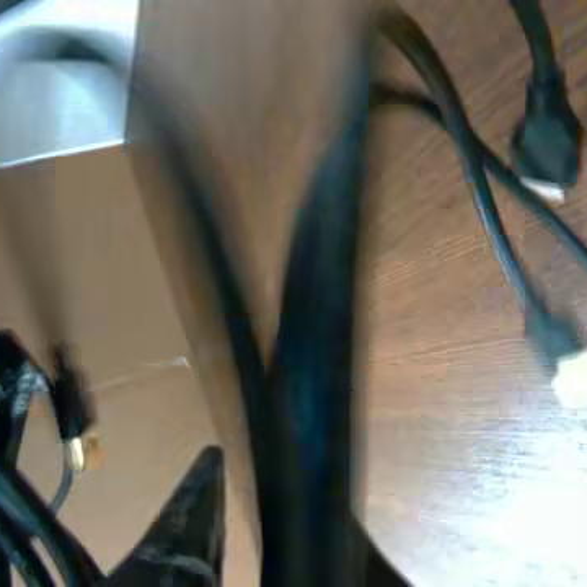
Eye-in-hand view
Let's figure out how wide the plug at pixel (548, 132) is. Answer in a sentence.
The physical width of the plug at pixel (548, 132) comes out to 1.0 inches.
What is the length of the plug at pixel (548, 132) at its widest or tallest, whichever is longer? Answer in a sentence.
The length of the plug at pixel (548, 132) is about 1.8 inches.
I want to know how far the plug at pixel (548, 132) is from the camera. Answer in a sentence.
From the viewpoint of this photo, the plug at pixel (548, 132) is 7.6 inches away.
